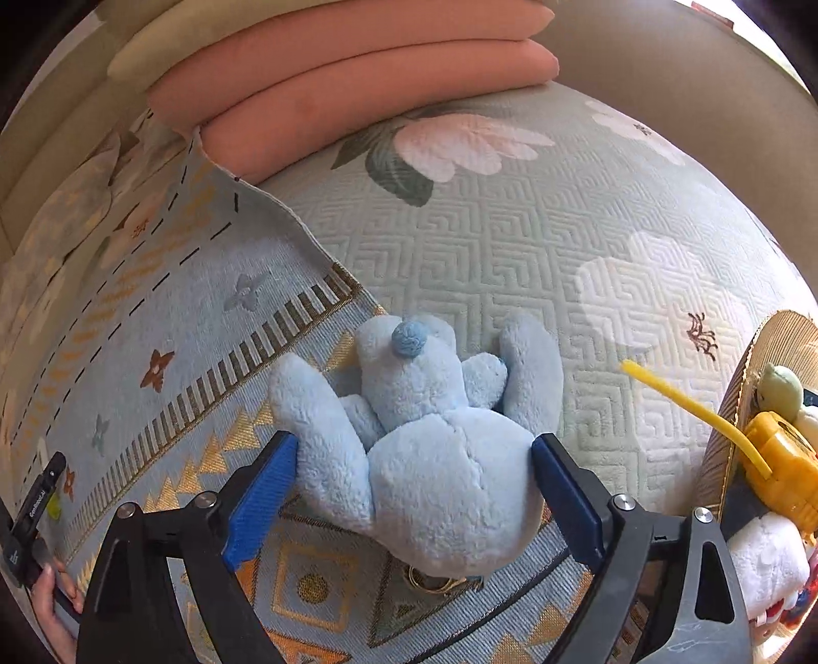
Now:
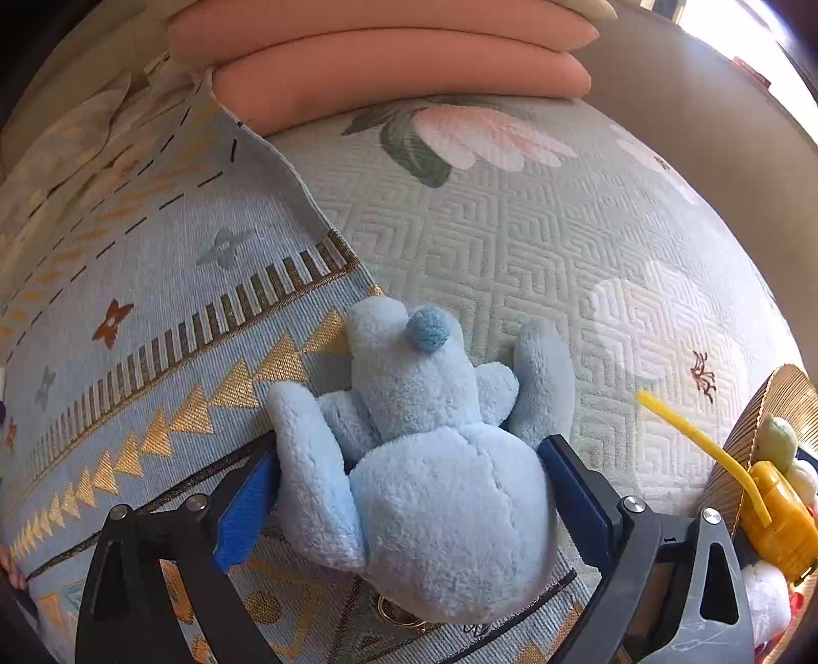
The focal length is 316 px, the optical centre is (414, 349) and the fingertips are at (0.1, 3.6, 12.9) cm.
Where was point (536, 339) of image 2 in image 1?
[515, 329]
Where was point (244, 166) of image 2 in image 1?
[248, 215]
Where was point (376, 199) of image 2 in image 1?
[370, 227]
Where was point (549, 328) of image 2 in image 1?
[527, 317]
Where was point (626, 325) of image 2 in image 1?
[613, 300]
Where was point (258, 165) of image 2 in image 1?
[260, 212]
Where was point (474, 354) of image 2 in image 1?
[469, 350]
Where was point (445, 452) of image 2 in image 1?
[427, 433]
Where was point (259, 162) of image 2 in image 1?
[261, 210]
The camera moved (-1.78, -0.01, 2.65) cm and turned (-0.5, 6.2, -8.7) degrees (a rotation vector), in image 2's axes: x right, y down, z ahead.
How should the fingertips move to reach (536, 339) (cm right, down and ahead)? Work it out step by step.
Match in image 1: (515, 329)
Lens distortion: small
Without the rotation = (515, 329) rotated by (0.5, -6.2, 8.7) degrees = (481, 339)
Disparity in x = 481 - 536 = -55 px
Pixels from centre = 481 - 414 = 67 px
Depth = (focal length × move right - pixels from centre × move ahead) / disparity = (316 × (-1.78) - 67 × 2.65) / (-55) = (-562.48 - 177.55) / (-55) = -740.03 / (-55) = 13.5 cm
Right of the camera ≈ 5.5 cm
Down from the camera ≈ -0.4 cm
Offset = (right, down, depth) - fingertips = (5.5, -0.4, 13.5) - (0.1, 3.6, 12.9) = (5.4, -4.0, 0.6) cm
If I closed now, would that point be between the fingertips? no
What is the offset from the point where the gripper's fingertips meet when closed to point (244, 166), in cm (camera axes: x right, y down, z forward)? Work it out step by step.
Match in image 1: (248, 215)
Lens distortion: too large to triangulate
Depth by eye ≈ 19.1 cm
Right of the camera ≈ -13.4 cm
Down from the camera ≈ -14.5 cm
Offset = (right, down, depth) - fingertips = (-13.4, -14.5, 19.1) - (0.1, 3.6, 12.9) = (-13.5, -18.1, 6.2) cm
If I closed now, would that point be between the fingertips? no
